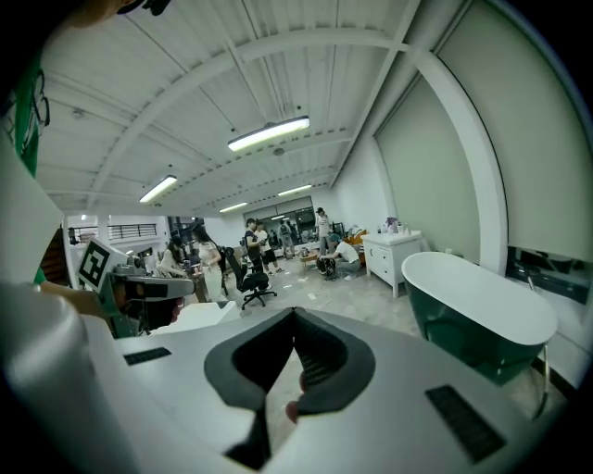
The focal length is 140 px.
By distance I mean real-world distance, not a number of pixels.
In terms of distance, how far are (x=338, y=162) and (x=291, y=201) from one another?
200.6cm

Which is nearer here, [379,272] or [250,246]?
[379,272]

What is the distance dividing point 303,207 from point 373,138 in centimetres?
308.4

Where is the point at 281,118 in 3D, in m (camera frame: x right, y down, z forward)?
(-0.215, -1.862, 1.757)

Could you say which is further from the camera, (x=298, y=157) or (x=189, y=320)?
(x=298, y=157)

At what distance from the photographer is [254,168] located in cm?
317.0

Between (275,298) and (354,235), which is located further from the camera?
(354,235)

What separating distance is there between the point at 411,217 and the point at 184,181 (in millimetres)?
4650

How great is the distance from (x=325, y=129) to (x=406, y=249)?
245.9 centimetres

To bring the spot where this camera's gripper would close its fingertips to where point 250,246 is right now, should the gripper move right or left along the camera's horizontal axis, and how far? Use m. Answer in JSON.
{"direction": "left", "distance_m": 0.939}

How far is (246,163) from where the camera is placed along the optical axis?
2.61m

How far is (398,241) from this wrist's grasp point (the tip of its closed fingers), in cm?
188.0

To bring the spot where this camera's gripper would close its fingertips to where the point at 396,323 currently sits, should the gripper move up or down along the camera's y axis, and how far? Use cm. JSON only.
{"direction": "down", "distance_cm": 83.6}

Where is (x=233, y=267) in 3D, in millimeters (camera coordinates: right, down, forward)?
(-1145, 516, 2422)

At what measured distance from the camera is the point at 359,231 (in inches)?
135.06

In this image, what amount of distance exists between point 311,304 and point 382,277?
45.53 inches

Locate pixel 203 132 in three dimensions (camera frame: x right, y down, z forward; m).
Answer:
(-1.356, -1.576, 1.541)

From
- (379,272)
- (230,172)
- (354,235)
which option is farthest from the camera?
(354,235)

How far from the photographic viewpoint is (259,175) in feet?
12.21

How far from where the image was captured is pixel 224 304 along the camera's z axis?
1.39 metres

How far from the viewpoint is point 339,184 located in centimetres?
464.8

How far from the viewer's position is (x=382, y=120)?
159.8 cm

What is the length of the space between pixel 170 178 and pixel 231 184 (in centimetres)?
201.7

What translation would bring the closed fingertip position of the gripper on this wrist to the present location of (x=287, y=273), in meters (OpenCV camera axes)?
(-0.201, 0.907, 3.703)

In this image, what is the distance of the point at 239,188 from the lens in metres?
4.24

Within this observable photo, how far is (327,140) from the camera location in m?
2.35

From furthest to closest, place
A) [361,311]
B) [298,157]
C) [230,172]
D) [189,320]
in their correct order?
[298,157], [230,172], [361,311], [189,320]
